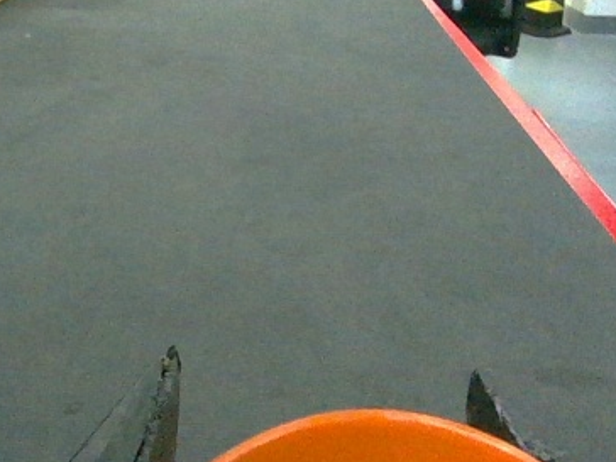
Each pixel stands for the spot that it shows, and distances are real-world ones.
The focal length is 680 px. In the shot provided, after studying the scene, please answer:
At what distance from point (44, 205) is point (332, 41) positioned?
2.029 feet

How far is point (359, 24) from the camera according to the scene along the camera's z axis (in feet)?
3.800

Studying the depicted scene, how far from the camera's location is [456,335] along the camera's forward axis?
473mm

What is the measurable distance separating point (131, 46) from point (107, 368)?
27.09 inches

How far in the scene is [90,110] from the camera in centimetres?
76.5

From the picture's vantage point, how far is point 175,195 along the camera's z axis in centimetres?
61.1

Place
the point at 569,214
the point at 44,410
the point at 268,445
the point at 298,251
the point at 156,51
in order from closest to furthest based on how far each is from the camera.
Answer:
1. the point at 268,445
2. the point at 44,410
3. the point at 298,251
4. the point at 569,214
5. the point at 156,51

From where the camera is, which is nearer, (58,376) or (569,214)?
(58,376)

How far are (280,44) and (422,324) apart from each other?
668 mm

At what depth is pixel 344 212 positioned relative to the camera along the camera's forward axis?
60.9 cm

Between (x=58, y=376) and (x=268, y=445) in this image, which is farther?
(x=58, y=376)

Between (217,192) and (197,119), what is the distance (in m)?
0.180

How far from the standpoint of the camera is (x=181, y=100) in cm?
81.3

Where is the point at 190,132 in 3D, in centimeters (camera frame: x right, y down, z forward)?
(-12.9, -10.7, 73.4)

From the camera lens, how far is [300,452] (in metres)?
0.065

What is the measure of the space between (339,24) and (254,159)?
0.547 metres

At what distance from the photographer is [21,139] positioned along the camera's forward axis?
687mm

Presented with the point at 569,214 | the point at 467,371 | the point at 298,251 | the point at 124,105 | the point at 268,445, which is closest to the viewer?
the point at 268,445

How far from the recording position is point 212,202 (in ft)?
1.981

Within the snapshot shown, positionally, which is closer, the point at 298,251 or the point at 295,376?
the point at 295,376

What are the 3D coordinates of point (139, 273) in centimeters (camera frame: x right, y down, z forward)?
(-12.7, 3.2, 50.1)

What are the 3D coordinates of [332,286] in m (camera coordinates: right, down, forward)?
(0.017, 0.042, 0.509)

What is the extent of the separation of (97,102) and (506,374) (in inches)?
22.41
